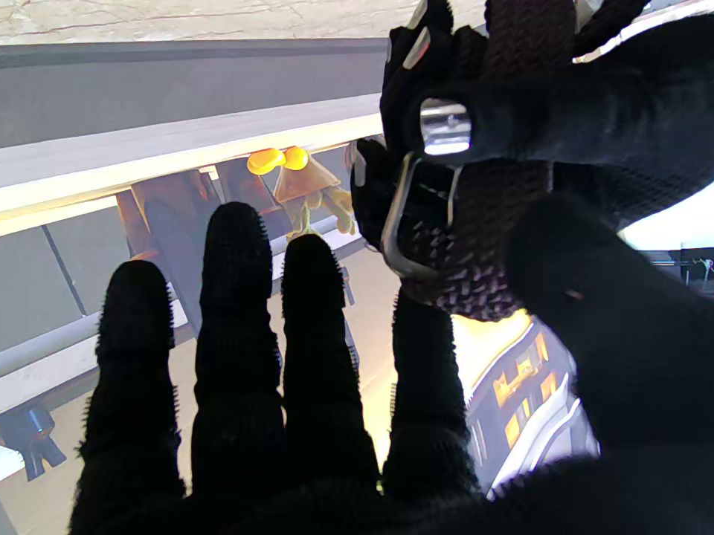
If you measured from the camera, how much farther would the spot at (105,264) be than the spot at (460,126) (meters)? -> 0.236 m
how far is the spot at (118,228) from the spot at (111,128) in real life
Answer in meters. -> 0.098 m
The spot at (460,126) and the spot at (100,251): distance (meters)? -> 0.353 m
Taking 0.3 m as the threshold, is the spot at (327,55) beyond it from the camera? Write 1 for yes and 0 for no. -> 1
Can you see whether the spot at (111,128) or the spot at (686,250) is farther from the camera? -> The spot at (686,250)
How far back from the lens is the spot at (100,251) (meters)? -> 0.347 m
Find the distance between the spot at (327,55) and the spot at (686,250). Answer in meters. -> 5.522 m
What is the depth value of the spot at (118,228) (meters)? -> 0.360 m
